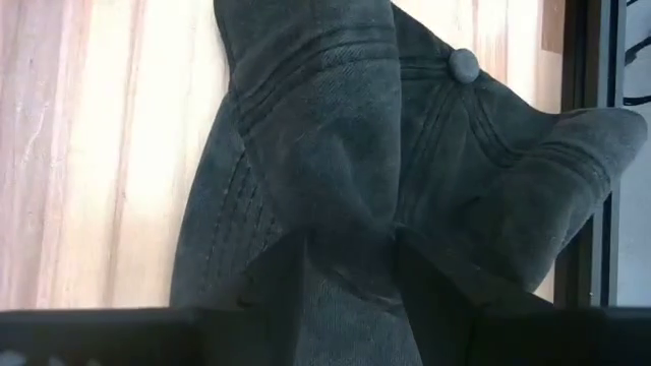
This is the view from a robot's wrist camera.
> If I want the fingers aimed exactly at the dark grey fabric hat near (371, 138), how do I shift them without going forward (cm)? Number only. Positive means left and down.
(-0.8, -2.9)
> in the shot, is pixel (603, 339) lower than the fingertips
yes
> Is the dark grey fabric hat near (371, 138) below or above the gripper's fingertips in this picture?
above
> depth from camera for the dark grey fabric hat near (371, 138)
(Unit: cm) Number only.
12.2
